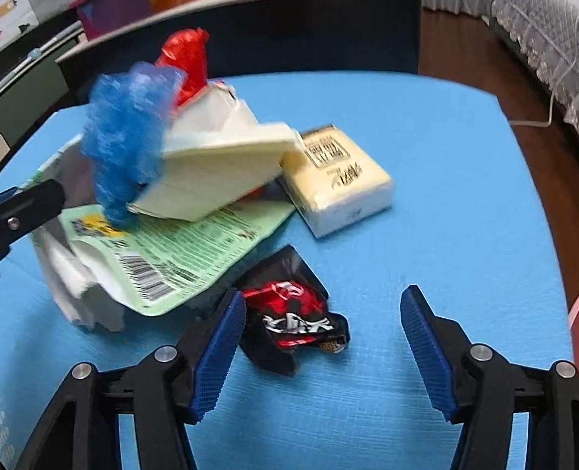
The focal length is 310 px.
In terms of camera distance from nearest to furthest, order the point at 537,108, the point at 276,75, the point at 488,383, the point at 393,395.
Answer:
1. the point at 488,383
2. the point at 393,395
3. the point at 276,75
4. the point at 537,108

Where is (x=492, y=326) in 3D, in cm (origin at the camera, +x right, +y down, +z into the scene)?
(10.1, 4.8, 12.7)

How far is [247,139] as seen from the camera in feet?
0.491

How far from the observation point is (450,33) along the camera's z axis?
3.828ft

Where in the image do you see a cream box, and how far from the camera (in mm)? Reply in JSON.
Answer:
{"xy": [222, 175], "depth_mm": 159}

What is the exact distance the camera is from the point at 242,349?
13.5cm

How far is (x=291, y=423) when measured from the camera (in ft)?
0.399

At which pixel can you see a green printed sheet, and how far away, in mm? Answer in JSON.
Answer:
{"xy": [182, 251], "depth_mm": 150}

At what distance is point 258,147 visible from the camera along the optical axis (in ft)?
0.503

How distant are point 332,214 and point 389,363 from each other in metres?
0.083

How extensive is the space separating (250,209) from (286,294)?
0.223 feet

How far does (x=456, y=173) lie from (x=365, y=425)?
17.0 cm

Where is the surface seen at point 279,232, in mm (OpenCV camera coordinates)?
(-6, -2, 185)

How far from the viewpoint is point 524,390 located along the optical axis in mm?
57

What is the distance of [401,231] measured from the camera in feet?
0.559

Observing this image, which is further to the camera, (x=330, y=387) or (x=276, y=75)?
(x=276, y=75)

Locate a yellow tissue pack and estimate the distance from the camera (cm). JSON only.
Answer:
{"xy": [338, 181], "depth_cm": 16.6}

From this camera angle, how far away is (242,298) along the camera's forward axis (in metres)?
0.116

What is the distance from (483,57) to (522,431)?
4.634 ft

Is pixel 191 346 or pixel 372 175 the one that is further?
pixel 372 175
